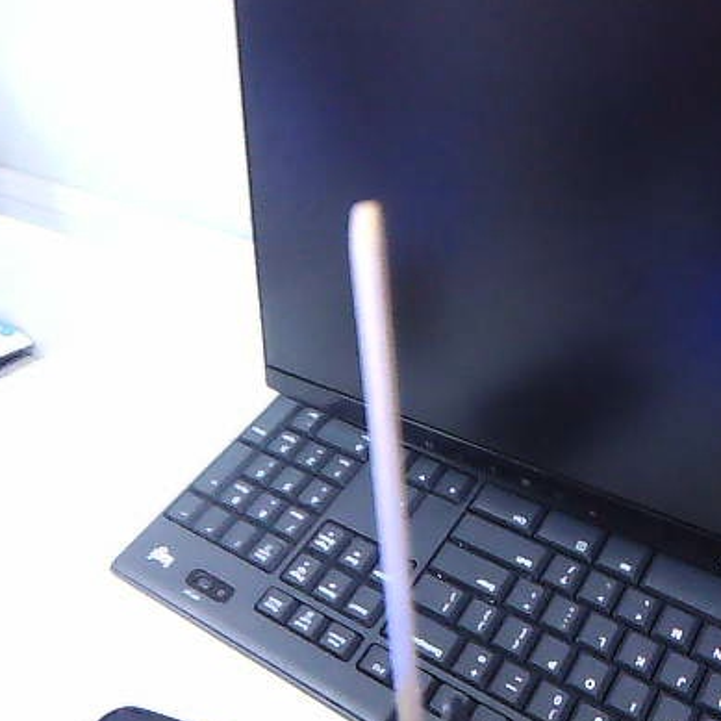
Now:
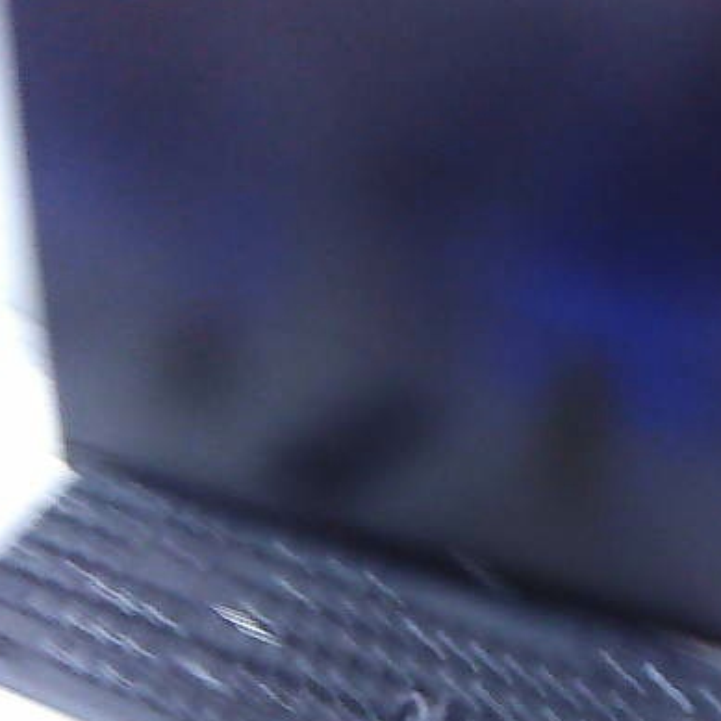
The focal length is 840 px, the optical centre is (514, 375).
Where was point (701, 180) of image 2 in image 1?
out of view
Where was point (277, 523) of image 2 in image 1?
[492, 475]
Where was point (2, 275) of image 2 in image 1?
[209, 193]
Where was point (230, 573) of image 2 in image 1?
[443, 527]
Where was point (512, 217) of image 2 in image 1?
out of view
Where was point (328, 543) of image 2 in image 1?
[551, 503]
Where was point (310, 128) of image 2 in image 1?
out of view
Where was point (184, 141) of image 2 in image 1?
[445, 6]
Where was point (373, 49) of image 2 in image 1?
out of view
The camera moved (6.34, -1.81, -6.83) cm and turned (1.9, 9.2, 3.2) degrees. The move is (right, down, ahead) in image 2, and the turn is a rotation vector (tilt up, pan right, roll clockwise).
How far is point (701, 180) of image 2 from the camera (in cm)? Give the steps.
In image 1: out of view, so can't triangulate
Depth ≈ 30.9 cm
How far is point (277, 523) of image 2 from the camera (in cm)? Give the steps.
In image 1: (492, 475)
Lens distortion: small
Corrected for the turn = (492, 475) rotated by (-1.9, -9.2, -3.2) degrees = (362, 510)
Shift in x = 362 - 277 = 85 px
Pixels from centre = 362 - 514 = -152 px
Depth = (focal length * move right - pixels from centre * move ahead) / shift = (840 * 6.34 - (-152) * (-6.83)) / 85 = (5325.6 - 1038.16) / 85 = 4287.44 / 85 = 50.4 cm
